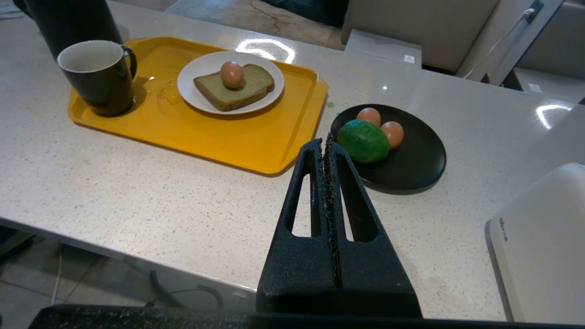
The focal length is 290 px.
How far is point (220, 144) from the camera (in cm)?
48.8
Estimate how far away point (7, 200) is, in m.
0.392
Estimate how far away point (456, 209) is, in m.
0.451
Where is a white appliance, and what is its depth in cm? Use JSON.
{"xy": [537, 227], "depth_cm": 33.5}
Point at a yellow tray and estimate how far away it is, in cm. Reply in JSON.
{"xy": [254, 140], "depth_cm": 50.2}
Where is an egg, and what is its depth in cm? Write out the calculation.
Position in the image: (230, 72)
Opposite edges: (231, 61), (231, 87)
Apparent span = 87 - 61 = 26 px
Real span ≈ 4.9 cm
Distance = focal length * real span / apparent span = 290 * 4.9 / 26 = 54.7 cm
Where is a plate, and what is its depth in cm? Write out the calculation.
Position in the image: (206, 64)
Opposite edges: (177, 83), (284, 83)
Apparent span = 284 - 177 = 107 px
Real span ≈ 20.3 cm
Distance = focal length * real span / apparent span = 290 * 20.3 / 107 = 55.0 cm
